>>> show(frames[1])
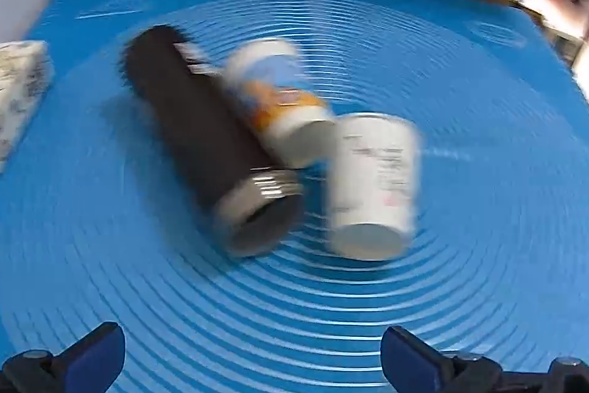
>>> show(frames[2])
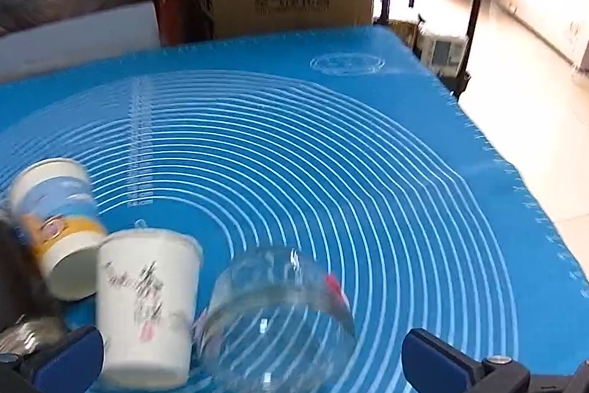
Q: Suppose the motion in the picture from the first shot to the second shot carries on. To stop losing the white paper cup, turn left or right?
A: left
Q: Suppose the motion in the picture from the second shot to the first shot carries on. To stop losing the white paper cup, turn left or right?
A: right
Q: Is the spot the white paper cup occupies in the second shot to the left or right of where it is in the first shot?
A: left
